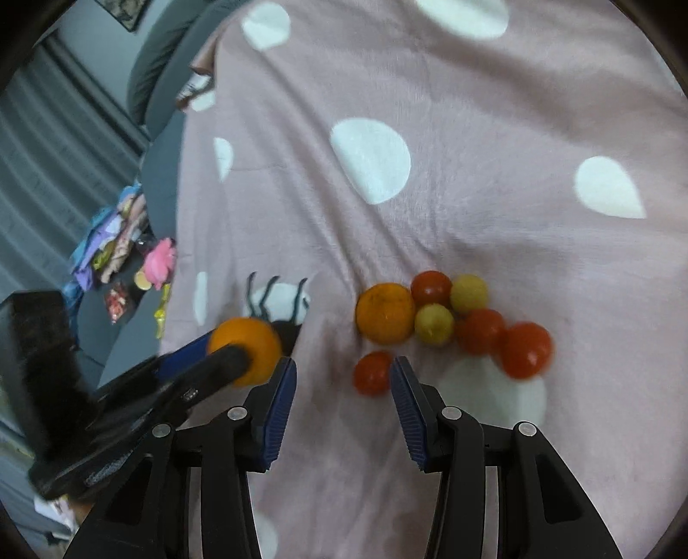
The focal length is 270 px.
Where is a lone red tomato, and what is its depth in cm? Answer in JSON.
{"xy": [372, 373], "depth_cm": 15.6}
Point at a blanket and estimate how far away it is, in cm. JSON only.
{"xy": [430, 129], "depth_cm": 16.2}
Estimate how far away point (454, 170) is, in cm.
16.1
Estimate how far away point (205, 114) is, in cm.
28.1
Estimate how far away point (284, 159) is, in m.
0.20
